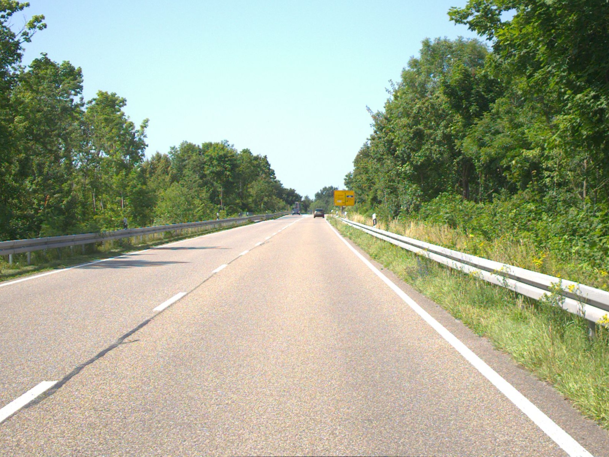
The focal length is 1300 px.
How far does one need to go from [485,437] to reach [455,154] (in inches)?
2388

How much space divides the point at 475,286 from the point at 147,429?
33.6 ft

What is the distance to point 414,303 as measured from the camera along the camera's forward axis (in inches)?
805

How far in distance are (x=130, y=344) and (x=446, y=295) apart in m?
7.80

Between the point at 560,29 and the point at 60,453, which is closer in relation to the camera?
the point at 60,453

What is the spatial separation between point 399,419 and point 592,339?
3.60 m

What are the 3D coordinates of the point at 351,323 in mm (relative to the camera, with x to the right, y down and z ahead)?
(617, 1226, 17016)

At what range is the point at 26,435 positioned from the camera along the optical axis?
877 cm

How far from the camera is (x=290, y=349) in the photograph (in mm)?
13908

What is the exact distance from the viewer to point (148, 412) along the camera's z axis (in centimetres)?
966

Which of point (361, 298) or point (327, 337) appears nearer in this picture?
point (327, 337)

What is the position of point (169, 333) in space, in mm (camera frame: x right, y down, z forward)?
(-1596, 1237, 15466)

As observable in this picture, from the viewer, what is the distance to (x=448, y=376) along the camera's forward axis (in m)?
11.7

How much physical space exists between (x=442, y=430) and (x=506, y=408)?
1079mm

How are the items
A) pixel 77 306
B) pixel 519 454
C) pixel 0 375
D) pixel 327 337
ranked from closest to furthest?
pixel 519 454, pixel 0 375, pixel 327 337, pixel 77 306

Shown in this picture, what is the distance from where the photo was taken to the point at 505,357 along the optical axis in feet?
43.1

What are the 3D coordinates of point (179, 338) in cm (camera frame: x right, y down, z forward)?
(-144, 126, 1497)

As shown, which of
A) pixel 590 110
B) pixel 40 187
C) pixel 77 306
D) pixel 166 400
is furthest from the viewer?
pixel 40 187

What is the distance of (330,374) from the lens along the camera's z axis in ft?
38.9

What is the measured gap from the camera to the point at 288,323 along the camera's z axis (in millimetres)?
16942

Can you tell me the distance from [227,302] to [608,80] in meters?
10.5

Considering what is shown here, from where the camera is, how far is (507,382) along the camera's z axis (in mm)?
11230

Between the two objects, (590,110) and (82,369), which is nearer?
(82,369)
